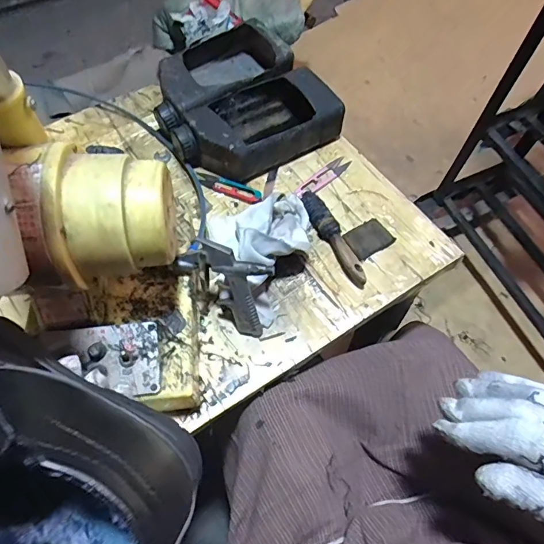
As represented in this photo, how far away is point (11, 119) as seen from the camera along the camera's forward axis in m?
0.320

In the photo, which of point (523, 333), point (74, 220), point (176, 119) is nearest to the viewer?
point (74, 220)

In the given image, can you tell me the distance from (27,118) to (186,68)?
13.51 inches

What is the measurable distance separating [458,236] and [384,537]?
87.3 cm

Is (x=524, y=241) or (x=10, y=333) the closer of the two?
(x=10, y=333)

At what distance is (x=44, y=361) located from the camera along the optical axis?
0.906 ft

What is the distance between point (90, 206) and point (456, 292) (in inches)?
38.50

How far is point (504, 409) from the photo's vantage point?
0.321 meters

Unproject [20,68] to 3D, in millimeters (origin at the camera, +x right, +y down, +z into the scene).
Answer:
(-817, -664, 1428)

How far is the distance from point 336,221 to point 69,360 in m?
0.377

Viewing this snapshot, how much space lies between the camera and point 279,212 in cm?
55.3

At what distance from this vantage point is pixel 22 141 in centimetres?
33.8

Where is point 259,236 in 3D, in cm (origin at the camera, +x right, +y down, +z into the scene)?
(-1.4, -3.9, 47.1)

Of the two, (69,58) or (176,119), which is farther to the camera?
(69,58)

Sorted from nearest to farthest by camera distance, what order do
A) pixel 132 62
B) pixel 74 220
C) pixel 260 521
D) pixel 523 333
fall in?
pixel 74 220, pixel 260 521, pixel 523 333, pixel 132 62

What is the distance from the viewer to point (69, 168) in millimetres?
340

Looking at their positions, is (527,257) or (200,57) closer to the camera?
(200,57)

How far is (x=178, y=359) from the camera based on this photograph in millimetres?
421

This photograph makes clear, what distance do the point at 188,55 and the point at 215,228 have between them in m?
0.282

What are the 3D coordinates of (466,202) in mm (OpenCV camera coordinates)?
(517, -186, 1169)

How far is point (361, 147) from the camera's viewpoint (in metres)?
1.272

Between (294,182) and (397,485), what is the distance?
390 millimetres

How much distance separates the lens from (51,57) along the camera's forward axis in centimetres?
148.1
